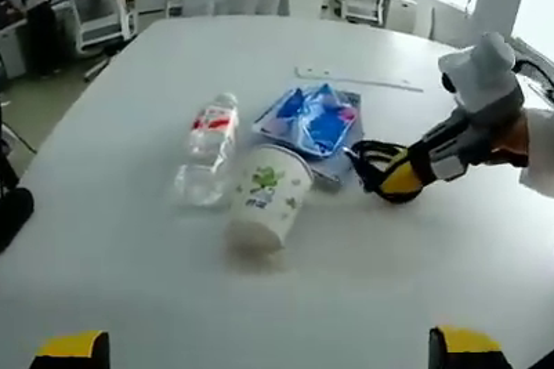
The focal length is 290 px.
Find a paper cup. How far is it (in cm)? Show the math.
Position in the image: (275, 177)
Edges: (235, 186), (296, 215)
Size in the image = √((296 − 235)² + (215 − 186)²) = 68 px
Physical size ≈ 5.8 cm
Distance = focal length × physical size ÷ size in the image = 290 × 5.8 ÷ 68 = 24.7 cm
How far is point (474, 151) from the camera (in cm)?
21.7
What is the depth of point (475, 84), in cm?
18.6
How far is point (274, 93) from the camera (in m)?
0.477
